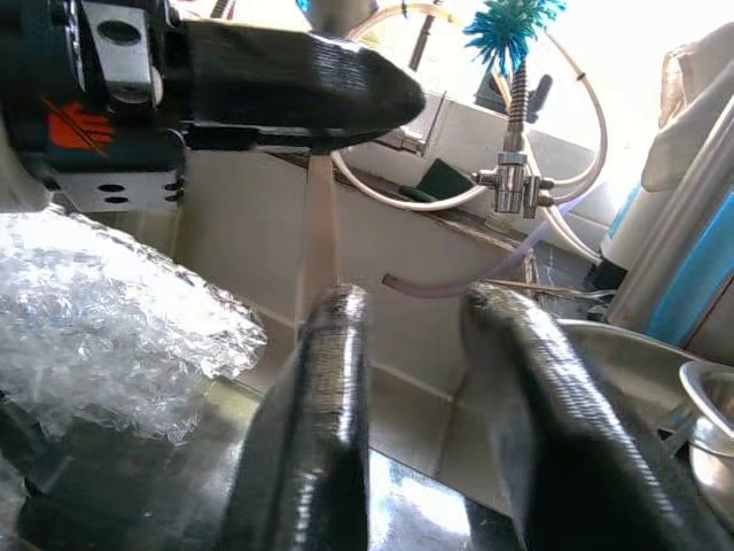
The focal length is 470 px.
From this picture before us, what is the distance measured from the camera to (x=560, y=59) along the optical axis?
0.425 m

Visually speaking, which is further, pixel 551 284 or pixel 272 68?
pixel 551 284

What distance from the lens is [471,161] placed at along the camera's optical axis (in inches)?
22.63

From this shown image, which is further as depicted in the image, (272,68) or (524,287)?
(524,287)

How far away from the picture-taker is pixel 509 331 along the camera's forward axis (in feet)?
0.249

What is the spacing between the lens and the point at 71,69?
0.317ft

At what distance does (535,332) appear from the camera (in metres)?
0.073

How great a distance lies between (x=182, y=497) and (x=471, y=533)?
94mm

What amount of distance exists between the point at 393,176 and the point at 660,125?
0.300 meters

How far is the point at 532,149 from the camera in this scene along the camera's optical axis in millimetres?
553

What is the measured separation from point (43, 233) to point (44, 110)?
8.6 centimetres

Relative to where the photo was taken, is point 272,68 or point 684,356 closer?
point 272,68

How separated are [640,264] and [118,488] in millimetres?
342

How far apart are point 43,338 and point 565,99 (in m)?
0.580

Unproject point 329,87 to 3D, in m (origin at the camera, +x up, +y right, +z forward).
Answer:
(0.049, -0.009, 0.124)

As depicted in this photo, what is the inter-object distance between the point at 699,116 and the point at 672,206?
114 mm

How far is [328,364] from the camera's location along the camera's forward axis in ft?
0.219

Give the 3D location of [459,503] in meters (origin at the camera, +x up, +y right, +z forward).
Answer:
(-0.083, 0.034, 0.163)

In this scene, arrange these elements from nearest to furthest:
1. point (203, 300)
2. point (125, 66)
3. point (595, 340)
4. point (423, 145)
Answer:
point (125, 66)
point (203, 300)
point (595, 340)
point (423, 145)

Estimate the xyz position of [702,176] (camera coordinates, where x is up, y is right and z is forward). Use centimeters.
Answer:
(6.2, 22.3, 29.7)

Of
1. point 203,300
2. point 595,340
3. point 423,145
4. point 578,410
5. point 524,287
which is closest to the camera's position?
point 578,410

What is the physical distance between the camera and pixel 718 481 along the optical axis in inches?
6.80

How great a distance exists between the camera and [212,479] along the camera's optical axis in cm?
14.0
